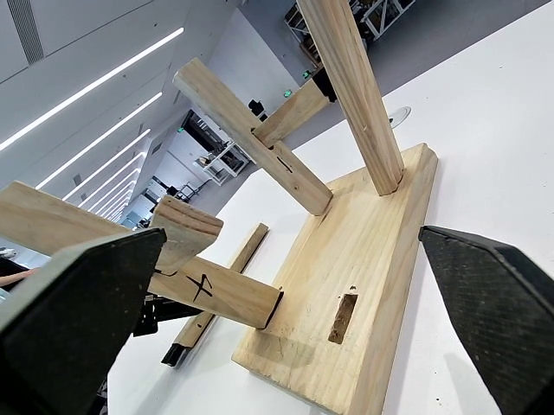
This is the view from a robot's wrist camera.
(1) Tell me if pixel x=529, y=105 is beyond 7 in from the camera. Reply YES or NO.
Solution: YES
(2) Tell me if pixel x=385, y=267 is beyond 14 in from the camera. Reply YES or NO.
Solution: NO
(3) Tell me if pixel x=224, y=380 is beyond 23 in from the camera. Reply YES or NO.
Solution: NO
